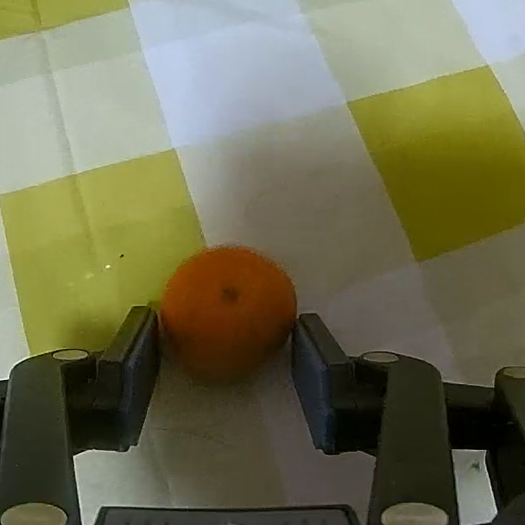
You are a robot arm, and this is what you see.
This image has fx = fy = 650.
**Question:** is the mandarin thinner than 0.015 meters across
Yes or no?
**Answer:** No

